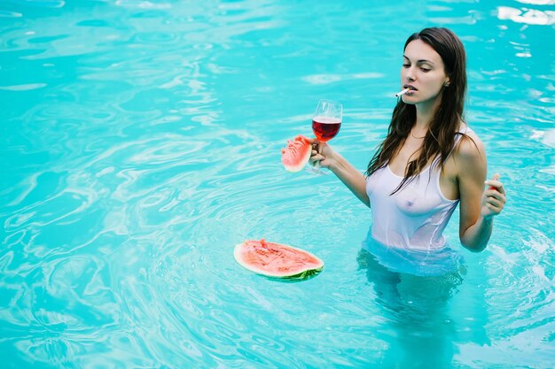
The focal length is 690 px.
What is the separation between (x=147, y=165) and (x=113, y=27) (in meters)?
4.32

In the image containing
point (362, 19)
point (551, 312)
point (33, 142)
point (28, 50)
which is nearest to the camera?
point (551, 312)

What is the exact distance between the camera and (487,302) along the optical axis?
14.1ft

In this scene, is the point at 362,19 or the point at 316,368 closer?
the point at 316,368

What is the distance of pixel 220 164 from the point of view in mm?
6219

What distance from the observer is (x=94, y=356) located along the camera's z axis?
3.82m

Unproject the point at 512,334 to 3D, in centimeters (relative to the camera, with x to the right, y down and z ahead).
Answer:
(137, 87, 401)

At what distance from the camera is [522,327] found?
4.06 m

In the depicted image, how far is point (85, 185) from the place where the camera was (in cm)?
580

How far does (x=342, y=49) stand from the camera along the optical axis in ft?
29.9

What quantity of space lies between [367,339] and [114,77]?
208 inches

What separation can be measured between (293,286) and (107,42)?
19.5 ft

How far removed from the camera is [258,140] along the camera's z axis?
6.72 meters

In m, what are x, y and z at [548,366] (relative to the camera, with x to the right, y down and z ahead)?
(1.46, 0.98, 3.71)

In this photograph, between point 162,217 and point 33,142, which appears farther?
point 33,142

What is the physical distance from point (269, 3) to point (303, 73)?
3.05m

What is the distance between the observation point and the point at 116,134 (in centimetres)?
679

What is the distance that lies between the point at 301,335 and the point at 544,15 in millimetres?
7730

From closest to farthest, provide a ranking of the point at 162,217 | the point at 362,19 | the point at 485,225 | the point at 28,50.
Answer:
the point at 485,225, the point at 162,217, the point at 28,50, the point at 362,19

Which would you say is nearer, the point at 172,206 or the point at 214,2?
the point at 172,206

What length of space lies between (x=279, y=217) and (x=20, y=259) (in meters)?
1.89

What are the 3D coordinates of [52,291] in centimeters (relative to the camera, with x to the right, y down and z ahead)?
(-143, 68, 440)

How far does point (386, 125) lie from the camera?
6988mm
